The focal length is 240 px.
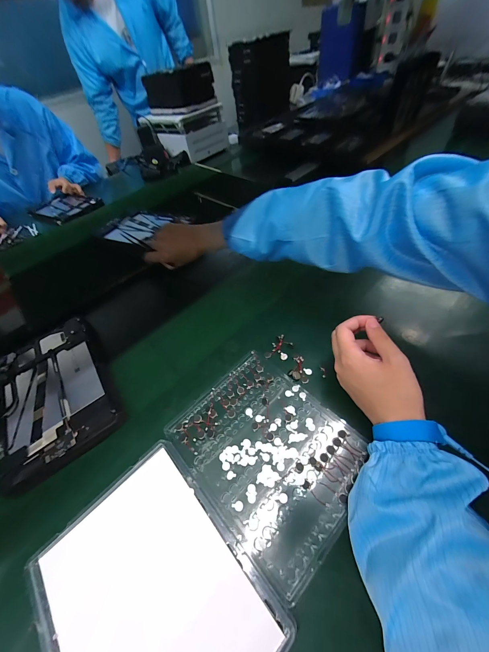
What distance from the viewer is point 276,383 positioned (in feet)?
1.12

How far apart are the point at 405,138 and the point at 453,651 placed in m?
1.18

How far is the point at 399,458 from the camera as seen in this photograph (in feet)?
0.71

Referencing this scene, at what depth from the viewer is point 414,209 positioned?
0.25 meters

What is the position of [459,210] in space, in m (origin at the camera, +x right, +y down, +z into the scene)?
(0.196, -0.105, 0.221)

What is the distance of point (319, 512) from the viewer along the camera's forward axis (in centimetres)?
25.0

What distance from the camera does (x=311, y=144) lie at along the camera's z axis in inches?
33.77

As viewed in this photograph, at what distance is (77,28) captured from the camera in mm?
1094

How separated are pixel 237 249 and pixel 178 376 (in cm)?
23.4

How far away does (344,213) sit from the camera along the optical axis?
0.975 feet

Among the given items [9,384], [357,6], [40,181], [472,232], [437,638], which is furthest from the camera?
[357,6]

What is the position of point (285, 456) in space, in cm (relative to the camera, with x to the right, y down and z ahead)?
(4.8, 15.3, 28.6)

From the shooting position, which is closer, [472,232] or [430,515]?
[430,515]

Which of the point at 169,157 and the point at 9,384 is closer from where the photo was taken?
the point at 9,384

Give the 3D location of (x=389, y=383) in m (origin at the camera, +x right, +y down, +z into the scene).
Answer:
(0.146, 0.058, 0.246)

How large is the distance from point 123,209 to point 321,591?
89.5cm

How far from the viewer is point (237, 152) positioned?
3.247 ft

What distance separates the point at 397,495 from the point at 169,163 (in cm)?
114.1

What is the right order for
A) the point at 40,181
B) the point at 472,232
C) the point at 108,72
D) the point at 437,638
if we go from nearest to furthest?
the point at 437,638 → the point at 472,232 → the point at 40,181 → the point at 108,72

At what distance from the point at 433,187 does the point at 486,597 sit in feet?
1.07

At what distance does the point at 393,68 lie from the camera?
3.872 feet

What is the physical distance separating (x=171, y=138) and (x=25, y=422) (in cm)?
104.4

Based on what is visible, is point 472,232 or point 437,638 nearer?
point 437,638
